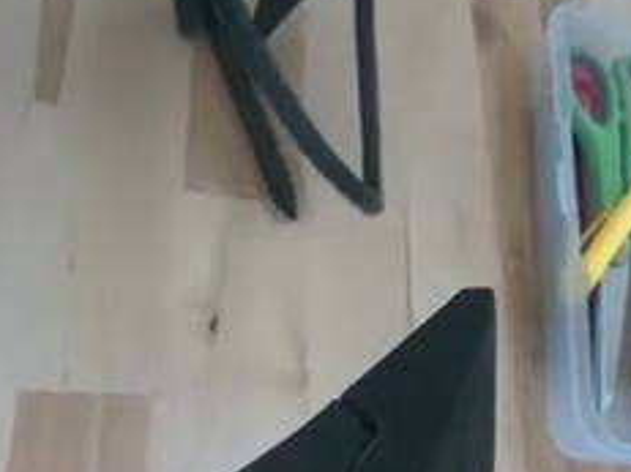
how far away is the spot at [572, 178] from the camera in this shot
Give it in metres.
0.359 m, roughly.
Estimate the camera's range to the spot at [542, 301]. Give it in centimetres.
Around 37.0 cm.
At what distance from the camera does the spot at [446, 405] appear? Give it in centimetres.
Roughly 7.5 cm.
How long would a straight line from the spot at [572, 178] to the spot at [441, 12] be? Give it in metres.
Somewhere around 0.114 m.
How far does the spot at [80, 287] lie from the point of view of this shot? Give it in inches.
About 12.1 in.
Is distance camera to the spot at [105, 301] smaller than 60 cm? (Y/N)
Y
